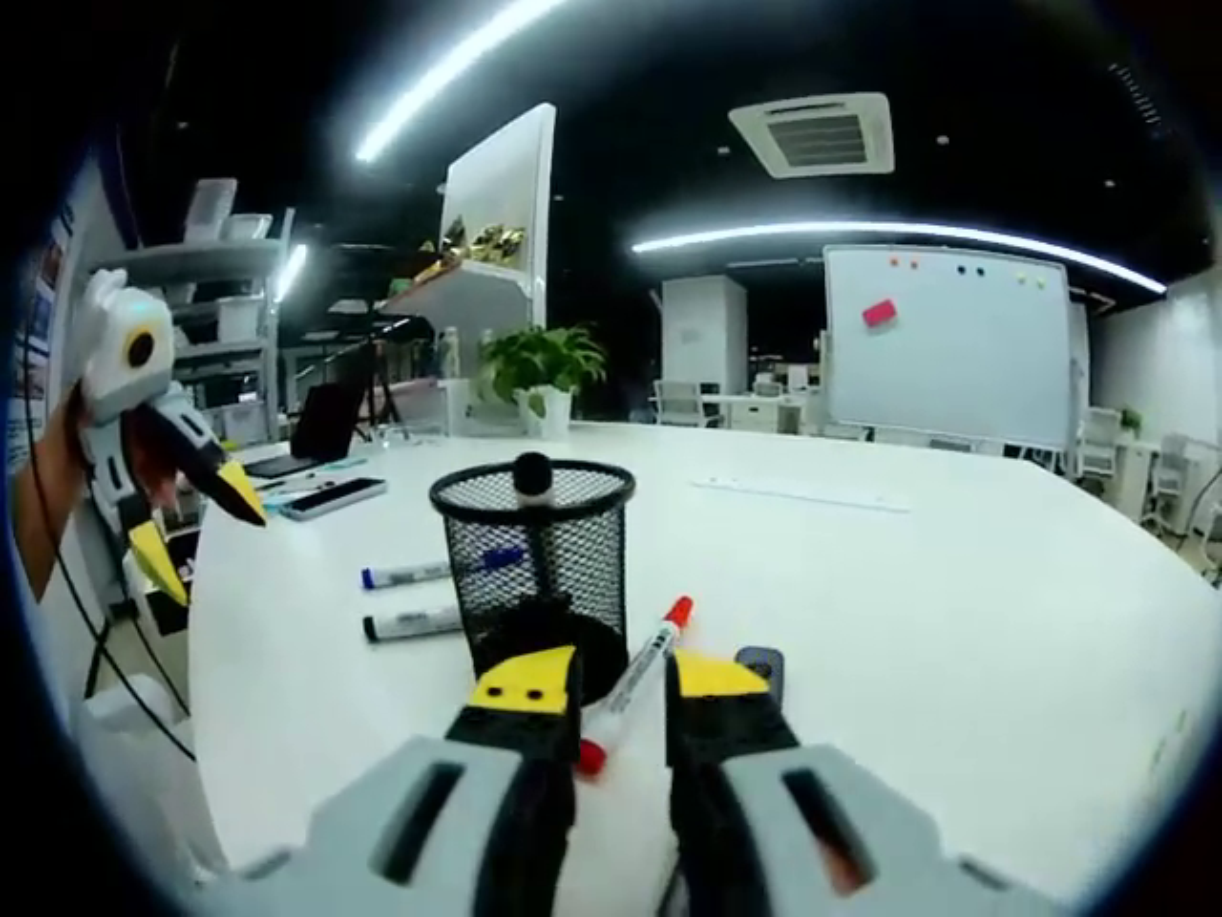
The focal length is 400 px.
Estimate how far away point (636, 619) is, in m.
0.228
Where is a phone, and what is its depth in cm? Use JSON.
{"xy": [316, 505], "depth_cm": 39.2}
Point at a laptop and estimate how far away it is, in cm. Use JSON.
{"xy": [319, 440], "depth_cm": 80.0}
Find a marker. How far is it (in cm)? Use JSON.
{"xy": [600, 736], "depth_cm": 12.4}
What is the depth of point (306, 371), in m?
4.838
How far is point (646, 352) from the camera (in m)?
6.035
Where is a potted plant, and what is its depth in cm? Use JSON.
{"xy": [537, 367], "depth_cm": 97.5}
